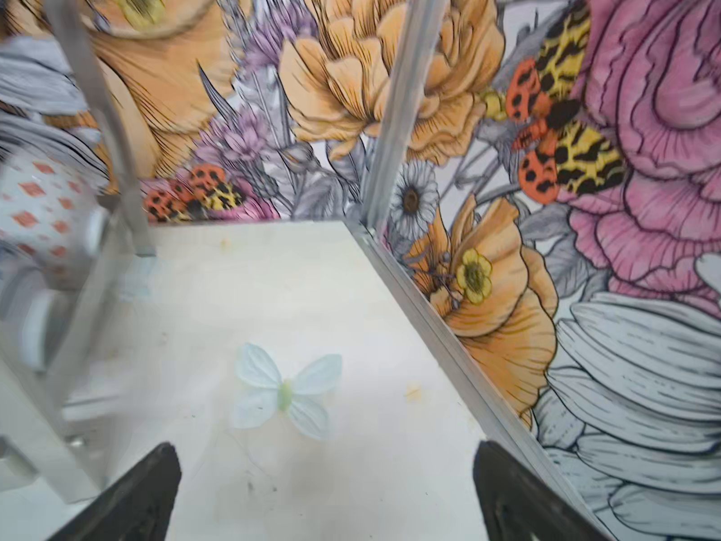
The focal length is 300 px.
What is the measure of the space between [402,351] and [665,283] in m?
0.21

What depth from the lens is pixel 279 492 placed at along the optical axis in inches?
8.05

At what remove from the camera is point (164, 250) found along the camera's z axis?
1.223ft

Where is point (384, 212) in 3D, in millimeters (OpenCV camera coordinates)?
(39, -98, 578)

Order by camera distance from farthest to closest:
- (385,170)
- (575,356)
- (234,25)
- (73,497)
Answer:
(385,170) → (234,25) → (575,356) → (73,497)

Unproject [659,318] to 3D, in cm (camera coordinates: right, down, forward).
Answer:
(22.3, 3.5, 25.5)

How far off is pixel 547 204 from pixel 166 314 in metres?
0.40

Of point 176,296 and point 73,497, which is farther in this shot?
point 176,296

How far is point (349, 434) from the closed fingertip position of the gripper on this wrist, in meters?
0.17

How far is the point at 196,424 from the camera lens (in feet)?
0.73

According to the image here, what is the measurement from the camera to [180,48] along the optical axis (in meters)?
0.35

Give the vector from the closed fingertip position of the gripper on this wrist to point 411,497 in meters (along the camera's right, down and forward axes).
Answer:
(0.049, 0.104, 0.134)

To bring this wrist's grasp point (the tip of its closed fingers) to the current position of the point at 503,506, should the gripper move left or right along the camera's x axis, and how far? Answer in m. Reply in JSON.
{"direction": "right", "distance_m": 0.048}

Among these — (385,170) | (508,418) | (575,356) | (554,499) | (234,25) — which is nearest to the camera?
(554,499)

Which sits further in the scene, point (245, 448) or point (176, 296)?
point (176, 296)

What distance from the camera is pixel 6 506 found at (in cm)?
15.8

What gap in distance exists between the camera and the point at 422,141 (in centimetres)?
47.8

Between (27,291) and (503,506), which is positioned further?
(27,291)

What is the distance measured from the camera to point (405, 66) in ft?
1.51

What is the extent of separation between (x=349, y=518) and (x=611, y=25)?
0.40 m

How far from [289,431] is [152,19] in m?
0.44

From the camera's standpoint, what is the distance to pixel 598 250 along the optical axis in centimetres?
28.8

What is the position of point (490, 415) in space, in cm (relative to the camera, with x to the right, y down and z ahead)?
(12.8, 13.7, 31.5)

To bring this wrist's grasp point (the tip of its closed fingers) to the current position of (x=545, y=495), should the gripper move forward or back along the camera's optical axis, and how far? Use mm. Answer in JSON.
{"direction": "back", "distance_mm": 21}

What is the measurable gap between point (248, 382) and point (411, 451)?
0.15m

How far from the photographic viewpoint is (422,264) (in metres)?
0.50

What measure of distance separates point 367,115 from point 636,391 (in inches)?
17.75
